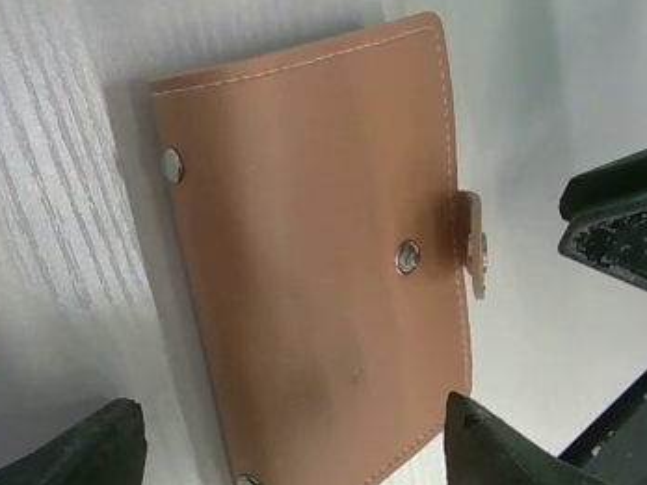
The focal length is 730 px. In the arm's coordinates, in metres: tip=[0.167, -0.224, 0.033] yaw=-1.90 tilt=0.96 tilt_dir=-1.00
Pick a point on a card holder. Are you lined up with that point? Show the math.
Card holder: pixel (309, 155)
Where the gripper would land if lowered straight down: (259, 405)
Error right in the picture ≈ 0.009 m
Error up in the picture ≈ 0.053 m
Picture right, in the arm's axes = (cos(yaw), sin(yaw)) = (cos(-1.90), sin(-1.90)) = (-0.323, -0.946)
Picture up, in the arm's axes = (-sin(yaw), cos(yaw)) = (0.946, -0.323)
Move = error right · picture right + error up · picture up = 0.009 · (-0.323, -0.946) + 0.053 · (0.946, -0.323) = (0.047, -0.026) m
Goal = tip + move = (0.167, -0.224) + (0.047, -0.026) = (0.214, -0.250) m
Distance to move = √(0.047² + (-0.026)²) = 0.054 m
Lined up (within 0.02 m)? 0.054 ≥ 0.02, so no
